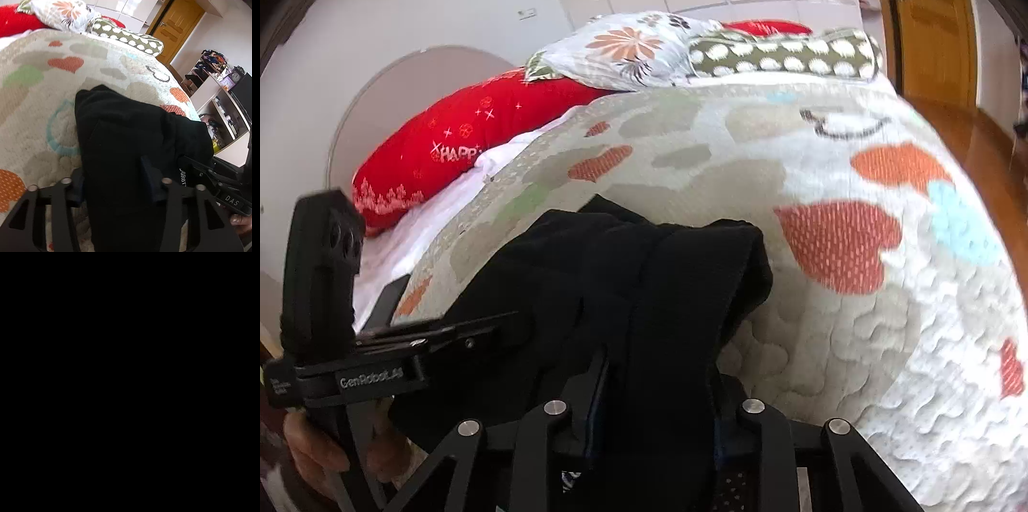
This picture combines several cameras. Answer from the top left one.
Q1. Along the viewing direction, how far away is the black pants @ (122, 139)? Say it as you would aloud.
A1. Twelve centimetres

Q2. What distance separates the spot at pixel (217, 98) from the camera? Say it as you would aloud.
A2. One hundred seventeen centimetres

Q3. distance from camera to the heart-patterned bedspread @ (25, 108)? Say it as you would aloud.
A3. Thirteen centimetres

Q4. Can you tell how far the spot at pixel (99, 39) is from the camera? Say it as you would aloud.
A4. Forty-five centimetres

Q5. which of the spot at pixel (123, 72) and the spot at pixel (60, 88) does the camera see from farther away
A5. The spot at pixel (123, 72)

Q6. How far away from the viewer does the spot at pixel (87, 48) sit? Say it as you would aloud.
A6. Thirty-one centimetres

